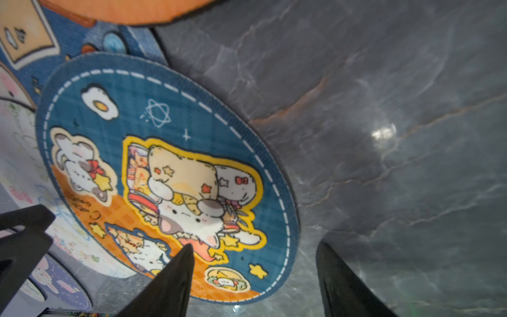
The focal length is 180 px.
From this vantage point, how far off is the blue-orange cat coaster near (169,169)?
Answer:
9.6 cm
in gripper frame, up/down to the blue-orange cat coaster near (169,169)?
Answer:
up 3.9 cm
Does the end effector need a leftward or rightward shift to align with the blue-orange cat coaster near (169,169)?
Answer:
left
